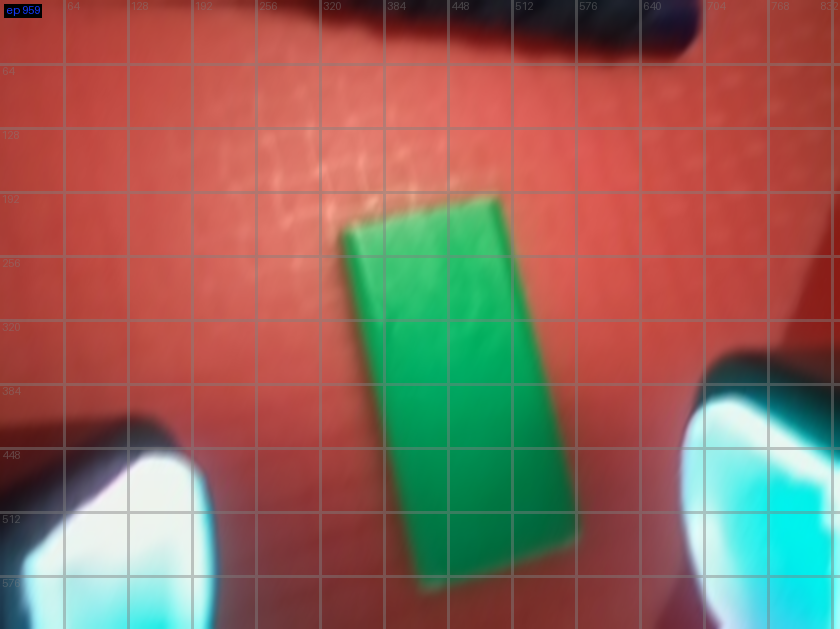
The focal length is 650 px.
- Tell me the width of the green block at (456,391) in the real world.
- 2.9cm
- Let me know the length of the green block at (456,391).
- 6.0cm
